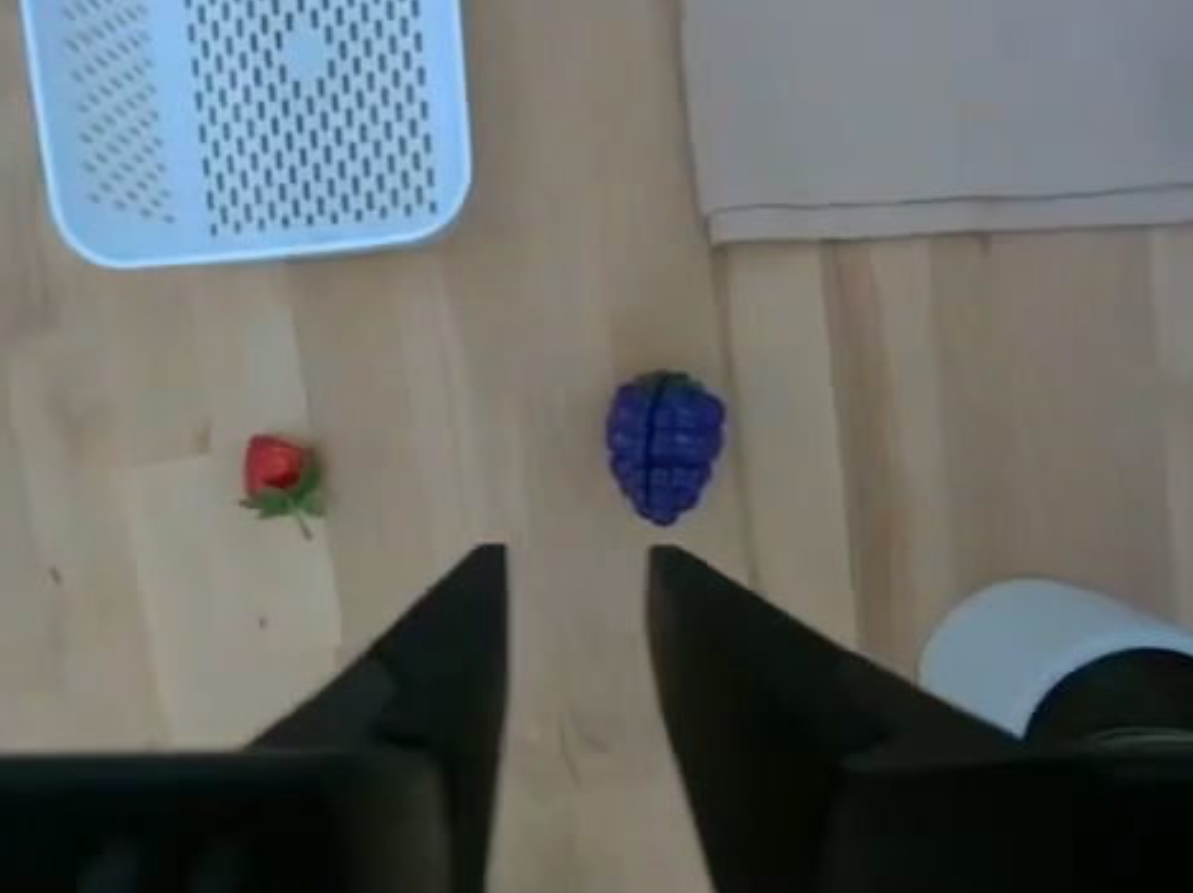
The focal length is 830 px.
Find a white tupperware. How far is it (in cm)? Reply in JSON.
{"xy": [248, 113], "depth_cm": 35.9}
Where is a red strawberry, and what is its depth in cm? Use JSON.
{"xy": [275, 469], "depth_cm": 35.4}
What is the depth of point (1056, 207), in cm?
34.9
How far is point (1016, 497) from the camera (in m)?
0.366
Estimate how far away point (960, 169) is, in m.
0.349
